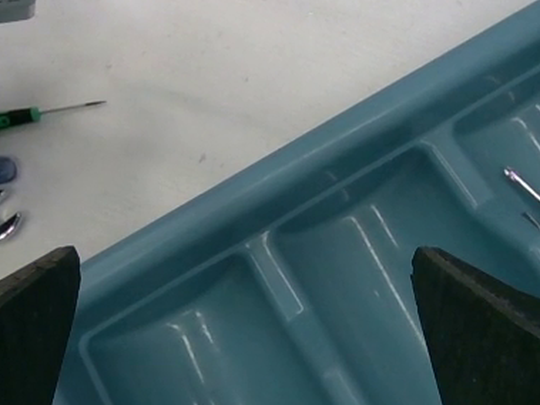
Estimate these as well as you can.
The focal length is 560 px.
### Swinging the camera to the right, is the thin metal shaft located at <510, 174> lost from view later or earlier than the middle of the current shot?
later

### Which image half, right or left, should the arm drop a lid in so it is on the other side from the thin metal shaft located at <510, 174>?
left

